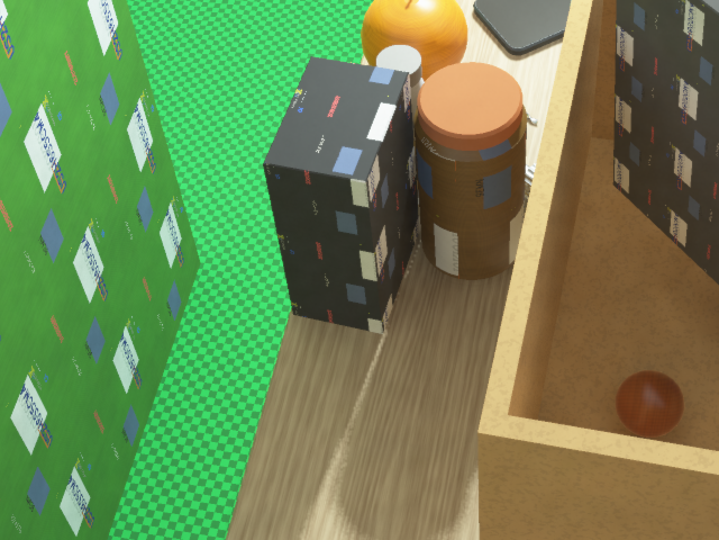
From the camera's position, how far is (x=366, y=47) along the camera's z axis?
1047mm

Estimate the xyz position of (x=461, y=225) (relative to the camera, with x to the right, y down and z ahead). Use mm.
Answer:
(68, -30, 911)

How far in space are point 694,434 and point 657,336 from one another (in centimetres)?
7.7

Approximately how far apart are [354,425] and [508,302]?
24.7 cm

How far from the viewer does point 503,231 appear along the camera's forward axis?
924mm

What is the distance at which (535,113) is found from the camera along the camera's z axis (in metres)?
1.056

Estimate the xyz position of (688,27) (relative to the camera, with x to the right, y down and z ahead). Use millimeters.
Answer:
(177, -130, 738)

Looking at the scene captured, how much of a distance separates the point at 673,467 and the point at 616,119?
0.994ft

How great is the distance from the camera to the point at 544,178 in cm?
73.2

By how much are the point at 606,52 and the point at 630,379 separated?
242mm

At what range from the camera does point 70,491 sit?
4.610 feet

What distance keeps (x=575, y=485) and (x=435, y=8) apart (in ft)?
1.565

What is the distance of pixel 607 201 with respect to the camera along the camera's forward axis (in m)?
0.995

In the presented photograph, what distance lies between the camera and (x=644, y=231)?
3.205 ft

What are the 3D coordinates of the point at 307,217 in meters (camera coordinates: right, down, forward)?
(-0.033, -0.033, 0.860)

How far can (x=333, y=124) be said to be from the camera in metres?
0.843

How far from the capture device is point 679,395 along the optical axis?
0.856 metres

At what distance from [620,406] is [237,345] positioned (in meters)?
0.876
